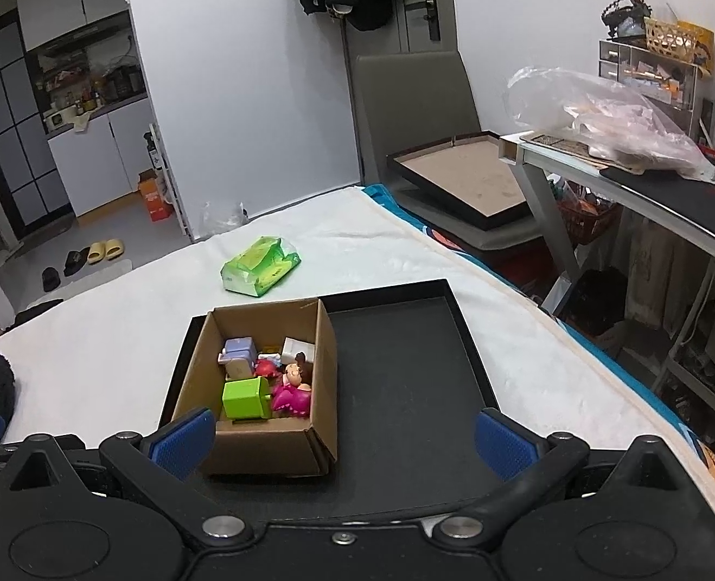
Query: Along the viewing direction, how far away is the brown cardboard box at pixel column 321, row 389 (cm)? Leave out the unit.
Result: 41.1
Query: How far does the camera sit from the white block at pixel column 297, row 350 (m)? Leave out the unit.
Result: 0.515
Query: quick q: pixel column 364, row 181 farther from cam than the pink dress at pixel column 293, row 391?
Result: yep
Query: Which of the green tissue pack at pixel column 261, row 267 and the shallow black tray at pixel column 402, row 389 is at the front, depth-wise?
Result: shallow black tray
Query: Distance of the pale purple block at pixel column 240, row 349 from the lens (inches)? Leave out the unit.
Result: 20.1
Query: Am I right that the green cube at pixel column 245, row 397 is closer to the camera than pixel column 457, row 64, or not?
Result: yep
